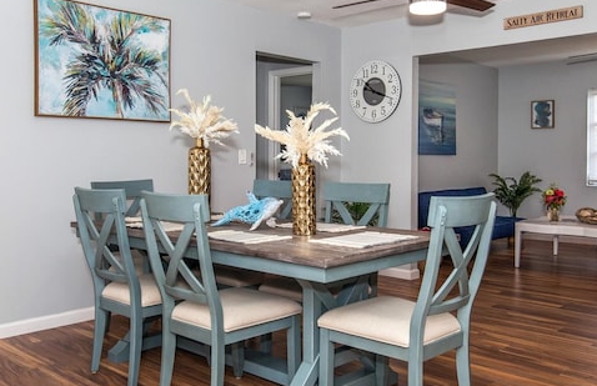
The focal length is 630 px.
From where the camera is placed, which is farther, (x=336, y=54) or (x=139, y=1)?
(x=336, y=54)

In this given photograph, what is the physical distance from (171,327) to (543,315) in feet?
9.27

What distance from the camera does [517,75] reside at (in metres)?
8.79

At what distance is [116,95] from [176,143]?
0.62 metres

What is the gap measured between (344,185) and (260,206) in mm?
638

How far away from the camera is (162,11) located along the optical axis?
4590mm

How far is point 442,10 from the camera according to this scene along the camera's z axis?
395 centimetres

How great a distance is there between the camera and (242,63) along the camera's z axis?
17.1 feet

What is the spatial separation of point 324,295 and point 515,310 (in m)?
2.41

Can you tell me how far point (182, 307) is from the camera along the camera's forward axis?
2.67 metres

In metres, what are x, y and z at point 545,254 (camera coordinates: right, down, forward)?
(2.84, 0.70, 7.31)

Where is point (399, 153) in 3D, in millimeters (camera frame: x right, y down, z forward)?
(919, -365, 5818)

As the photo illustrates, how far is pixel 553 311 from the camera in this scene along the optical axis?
4.49 m

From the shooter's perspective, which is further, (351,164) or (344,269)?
(351,164)

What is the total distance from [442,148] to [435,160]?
0.67ft

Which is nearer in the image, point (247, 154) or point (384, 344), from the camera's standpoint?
point (384, 344)

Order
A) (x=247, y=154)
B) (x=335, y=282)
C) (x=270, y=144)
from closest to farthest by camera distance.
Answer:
(x=335, y=282), (x=247, y=154), (x=270, y=144)

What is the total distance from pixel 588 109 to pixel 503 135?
3.94 ft

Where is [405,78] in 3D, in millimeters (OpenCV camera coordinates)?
(963, -1036, 5749)

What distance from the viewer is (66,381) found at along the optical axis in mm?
3054

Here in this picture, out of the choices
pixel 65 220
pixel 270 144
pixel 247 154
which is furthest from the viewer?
pixel 270 144

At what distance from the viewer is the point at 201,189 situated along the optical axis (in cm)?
368

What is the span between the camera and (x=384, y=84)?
589cm
